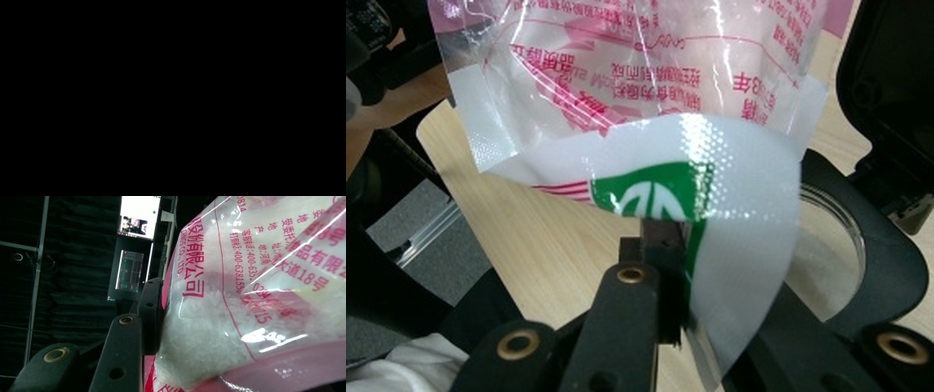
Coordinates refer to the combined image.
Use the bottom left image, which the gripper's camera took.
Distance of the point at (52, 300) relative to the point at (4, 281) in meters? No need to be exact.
About 0.5 metres, straight-line.
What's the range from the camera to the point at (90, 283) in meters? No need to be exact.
The depth is 2.0 metres.
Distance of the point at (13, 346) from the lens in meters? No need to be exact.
The point at (13, 346) sits about 2.0 metres away.
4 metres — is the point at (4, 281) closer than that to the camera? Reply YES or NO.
YES
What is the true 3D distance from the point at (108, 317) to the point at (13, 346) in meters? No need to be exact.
Approximately 1.2 metres.
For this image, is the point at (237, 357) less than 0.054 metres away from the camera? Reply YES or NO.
NO
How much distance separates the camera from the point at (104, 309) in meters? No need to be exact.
I'd say 2.0 metres.
